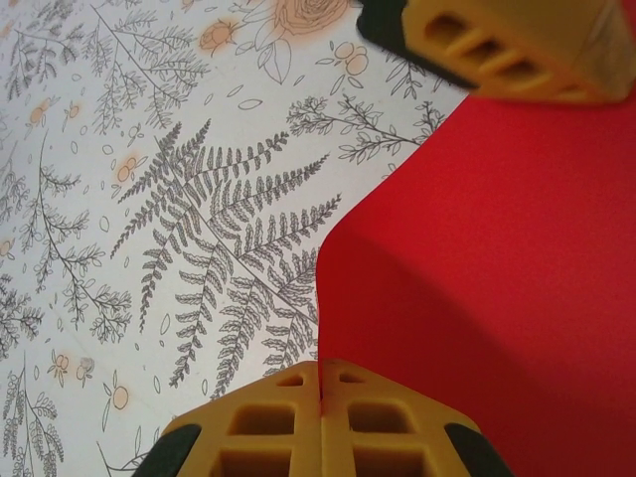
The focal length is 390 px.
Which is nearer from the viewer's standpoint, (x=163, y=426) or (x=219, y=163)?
(x=163, y=426)

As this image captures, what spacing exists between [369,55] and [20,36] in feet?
1.040

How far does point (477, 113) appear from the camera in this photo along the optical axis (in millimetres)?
122

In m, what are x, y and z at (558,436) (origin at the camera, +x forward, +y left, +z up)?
(0.088, -0.055, -0.045)

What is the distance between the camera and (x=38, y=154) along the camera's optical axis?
24.1 cm

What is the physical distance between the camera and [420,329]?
0.358 ft

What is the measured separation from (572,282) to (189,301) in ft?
0.418

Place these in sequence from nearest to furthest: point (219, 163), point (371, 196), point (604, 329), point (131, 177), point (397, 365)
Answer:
1. point (604, 329)
2. point (397, 365)
3. point (371, 196)
4. point (219, 163)
5. point (131, 177)

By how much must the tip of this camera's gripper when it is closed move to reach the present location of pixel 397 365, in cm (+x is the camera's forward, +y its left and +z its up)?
(1.5, -2.1, -0.1)

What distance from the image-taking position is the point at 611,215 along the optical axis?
0.094m

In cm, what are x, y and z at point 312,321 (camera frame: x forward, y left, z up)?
(12.8, 0.2, -2.7)

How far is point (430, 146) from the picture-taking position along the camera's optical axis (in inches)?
5.01

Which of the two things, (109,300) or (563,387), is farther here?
(109,300)

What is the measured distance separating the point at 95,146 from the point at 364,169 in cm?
16.2

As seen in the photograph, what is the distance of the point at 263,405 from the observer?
0.237 feet

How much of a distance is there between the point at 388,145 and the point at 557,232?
0.061 m

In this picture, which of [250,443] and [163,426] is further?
[163,426]

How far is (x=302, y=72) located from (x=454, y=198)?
0.293 ft

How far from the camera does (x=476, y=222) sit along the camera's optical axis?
110mm

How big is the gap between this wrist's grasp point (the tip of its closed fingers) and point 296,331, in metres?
0.037

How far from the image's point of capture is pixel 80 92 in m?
0.242

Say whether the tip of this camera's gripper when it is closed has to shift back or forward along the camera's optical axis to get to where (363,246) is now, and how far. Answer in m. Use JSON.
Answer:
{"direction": "forward", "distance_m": 0.032}

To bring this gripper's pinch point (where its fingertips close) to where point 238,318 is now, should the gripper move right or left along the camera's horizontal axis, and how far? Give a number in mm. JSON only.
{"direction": "left", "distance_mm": 30}

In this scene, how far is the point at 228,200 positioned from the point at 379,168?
0.064 m

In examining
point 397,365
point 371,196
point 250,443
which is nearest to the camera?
point 250,443

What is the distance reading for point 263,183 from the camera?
0.509 feet

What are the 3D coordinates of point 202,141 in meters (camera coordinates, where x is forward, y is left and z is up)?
(0.178, 0.053, 0.044)
